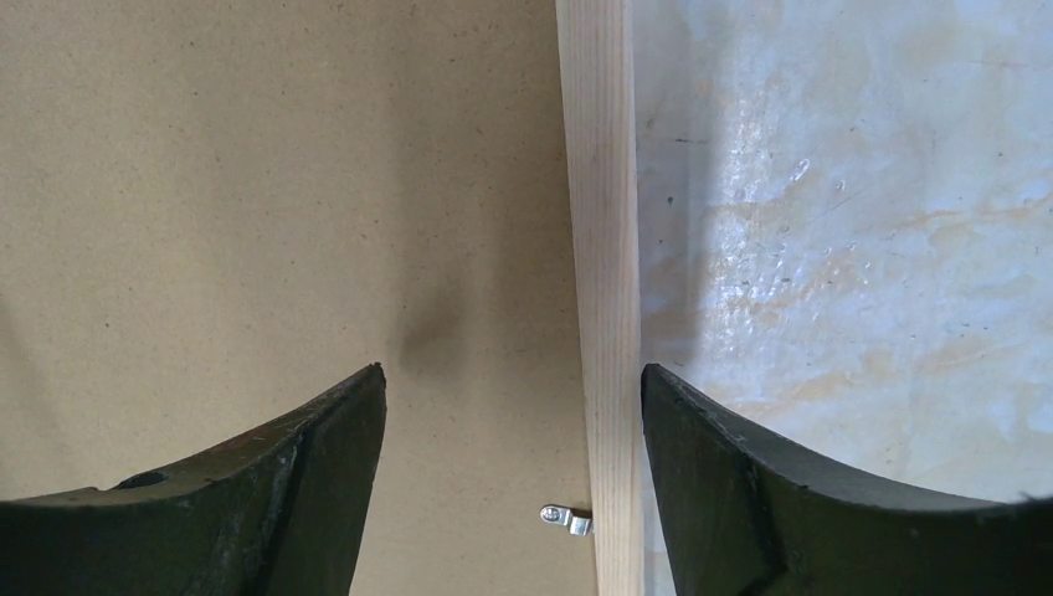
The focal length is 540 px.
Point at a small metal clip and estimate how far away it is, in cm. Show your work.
Pixel: (560, 515)
Opposite edges: (541, 514), (591, 526)
Apparent size = √((591 − 541)² + (526 − 514)²) = 51 px
Physical size ≈ 1.8 cm
Depth = focal length × physical size / apparent size = 540 × 1.8 / 51 = 19.1 cm
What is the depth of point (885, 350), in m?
0.148
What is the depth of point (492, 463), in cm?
18.3
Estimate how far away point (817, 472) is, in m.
0.077
